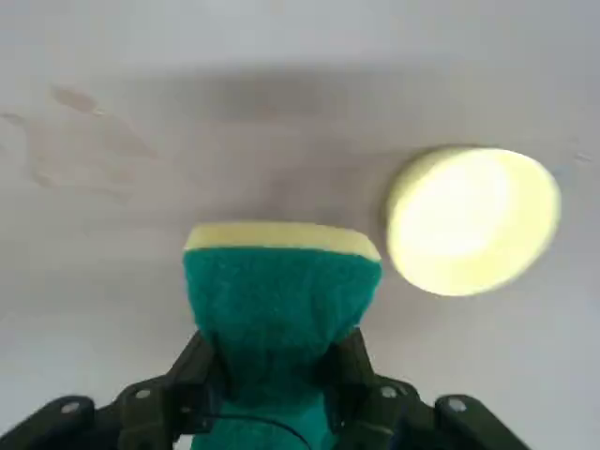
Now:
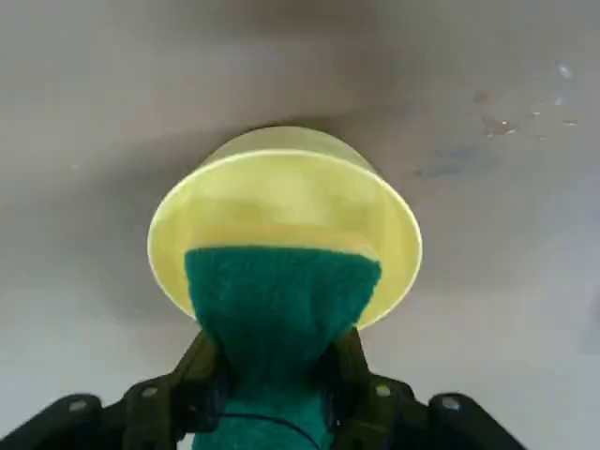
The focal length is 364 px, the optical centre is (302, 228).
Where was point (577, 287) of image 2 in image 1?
out of view
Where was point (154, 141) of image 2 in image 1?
[391, 152]
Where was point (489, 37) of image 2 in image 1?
[587, 108]
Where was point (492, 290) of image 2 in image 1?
[564, 278]
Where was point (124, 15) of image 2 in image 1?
[408, 80]
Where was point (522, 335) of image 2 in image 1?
[579, 321]
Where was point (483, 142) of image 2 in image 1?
[574, 167]
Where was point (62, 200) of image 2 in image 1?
[311, 189]
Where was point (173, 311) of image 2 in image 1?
hidden
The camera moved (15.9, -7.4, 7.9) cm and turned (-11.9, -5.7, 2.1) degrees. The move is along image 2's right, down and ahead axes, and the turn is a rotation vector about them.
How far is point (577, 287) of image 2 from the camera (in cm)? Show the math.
Same point in image 1: out of view, so can't triangulate
Depth: about 24.4 cm
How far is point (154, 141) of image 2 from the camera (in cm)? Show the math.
Same point in image 1: (391, 152)
Lens distortion: small
Without the rotation = (391, 152) rotated by (11.9, 5.7, -2.1) degrees = (434, 60)
Parallax in x = 434 - 154 = 280 px
Pixels from centre = 434 - 302 = 132 px
Depth = (focal length * move right - pixels from centre * move ahead) / parallax = (364 * 15.9 - 132 * 7.9) / 280 = (5787.6 - 1042.8) / 280 = 4744.8 / 280 = 16.9 cm
